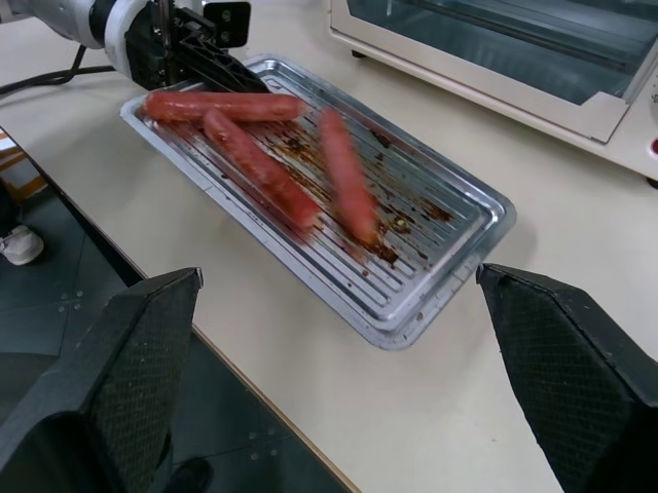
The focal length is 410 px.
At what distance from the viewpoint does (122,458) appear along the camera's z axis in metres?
0.062

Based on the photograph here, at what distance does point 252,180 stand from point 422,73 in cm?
18.2

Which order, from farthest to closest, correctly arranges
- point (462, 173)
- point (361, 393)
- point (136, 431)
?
point (462, 173)
point (361, 393)
point (136, 431)

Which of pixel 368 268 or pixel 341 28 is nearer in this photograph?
pixel 368 268

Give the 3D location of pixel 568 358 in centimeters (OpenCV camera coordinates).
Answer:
(4.1, 1.9, 6.8)

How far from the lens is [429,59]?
0.318 meters

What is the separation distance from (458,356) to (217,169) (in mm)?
173

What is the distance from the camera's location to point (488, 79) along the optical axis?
0.298 meters

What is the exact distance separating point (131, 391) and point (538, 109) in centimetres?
31.3

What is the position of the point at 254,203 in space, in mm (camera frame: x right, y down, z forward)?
(-40, -25, 237)

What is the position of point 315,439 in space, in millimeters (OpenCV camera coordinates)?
(-4, 90, 187)

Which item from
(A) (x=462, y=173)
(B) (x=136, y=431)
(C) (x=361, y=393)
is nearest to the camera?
(B) (x=136, y=431)

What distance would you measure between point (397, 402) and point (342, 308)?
0.172 feet

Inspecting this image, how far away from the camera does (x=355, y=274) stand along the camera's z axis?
22.4 cm

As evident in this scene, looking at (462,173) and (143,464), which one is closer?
(143,464)

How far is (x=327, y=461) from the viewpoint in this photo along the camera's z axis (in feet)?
0.594

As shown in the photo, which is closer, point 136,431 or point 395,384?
point 136,431

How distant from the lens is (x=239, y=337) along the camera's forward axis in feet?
0.724

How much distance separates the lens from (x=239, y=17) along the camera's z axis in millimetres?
324

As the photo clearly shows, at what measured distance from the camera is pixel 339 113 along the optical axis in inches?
12.22

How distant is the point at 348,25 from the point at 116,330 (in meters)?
0.364

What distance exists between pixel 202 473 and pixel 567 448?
35.62 inches

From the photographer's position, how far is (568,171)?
28.1 cm
